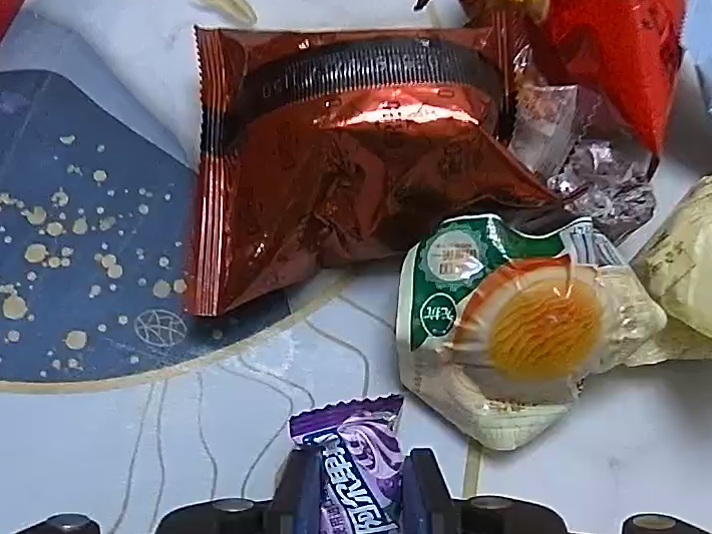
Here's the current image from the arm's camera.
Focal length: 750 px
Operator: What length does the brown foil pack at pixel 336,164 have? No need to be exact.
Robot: 85 mm
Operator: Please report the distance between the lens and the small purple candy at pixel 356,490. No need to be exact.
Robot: 150 mm
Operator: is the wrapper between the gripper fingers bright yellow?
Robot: No, the wrapper between the fingers is purple with white lettering.
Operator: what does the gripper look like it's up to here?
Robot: It seems to be picking up or putting down a small wrapped item among other packaged snacks.
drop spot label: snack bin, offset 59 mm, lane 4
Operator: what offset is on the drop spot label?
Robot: The label gives an offset of 59 mm.
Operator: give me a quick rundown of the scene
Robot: Several packaged items are spread over a light surface with a dark blue, gold-speckled pattern on the left. There's a shiny reddish-brown foil pack, a green and cream pack with an orange round picture, and a red pack at the top right. At the bottom, a small purple wrapper sits between two dark gripper fingers.
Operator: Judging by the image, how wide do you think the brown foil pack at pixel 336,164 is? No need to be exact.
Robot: 59 mm
